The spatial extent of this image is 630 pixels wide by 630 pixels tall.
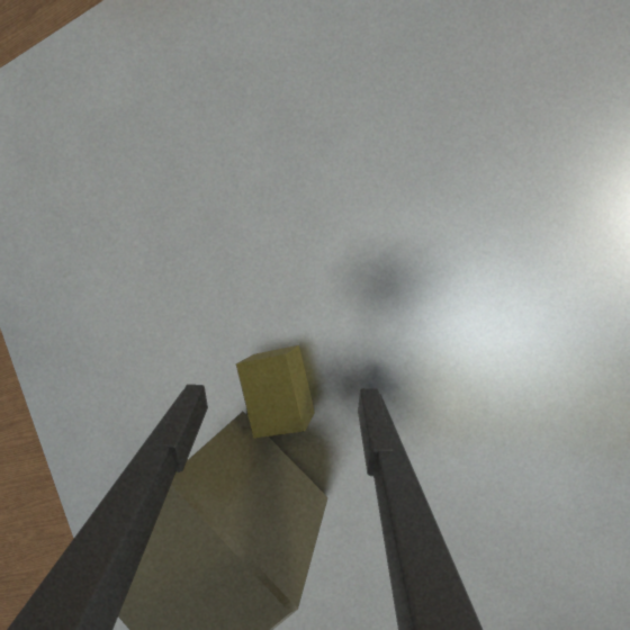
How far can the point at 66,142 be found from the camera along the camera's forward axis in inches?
6.49

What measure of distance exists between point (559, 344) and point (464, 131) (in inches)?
3.56

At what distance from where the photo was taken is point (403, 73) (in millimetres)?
130

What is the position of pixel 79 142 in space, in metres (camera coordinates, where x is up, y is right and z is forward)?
(0.086, -0.117, 0.163)

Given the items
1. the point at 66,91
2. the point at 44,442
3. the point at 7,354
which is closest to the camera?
the point at 66,91

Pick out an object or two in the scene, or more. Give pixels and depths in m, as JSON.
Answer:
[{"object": "block", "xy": [276, 392], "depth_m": 0.132}, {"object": "cube", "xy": [228, 540], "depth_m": 0.102}]

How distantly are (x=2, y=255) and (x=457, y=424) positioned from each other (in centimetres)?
24.7

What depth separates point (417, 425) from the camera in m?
0.141

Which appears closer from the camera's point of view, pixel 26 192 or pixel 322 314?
pixel 322 314

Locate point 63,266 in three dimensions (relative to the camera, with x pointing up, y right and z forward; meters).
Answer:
(0.026, -0.132, 0.172)

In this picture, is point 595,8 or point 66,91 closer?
point 595,8

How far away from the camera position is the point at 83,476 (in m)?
0.183

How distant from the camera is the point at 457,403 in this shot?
5.40 inches

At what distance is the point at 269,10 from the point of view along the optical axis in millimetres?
138

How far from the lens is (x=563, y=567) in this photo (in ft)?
0.441

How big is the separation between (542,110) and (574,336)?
8.5 cm

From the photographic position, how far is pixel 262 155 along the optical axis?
0.475ft

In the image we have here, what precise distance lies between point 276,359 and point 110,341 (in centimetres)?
9.9
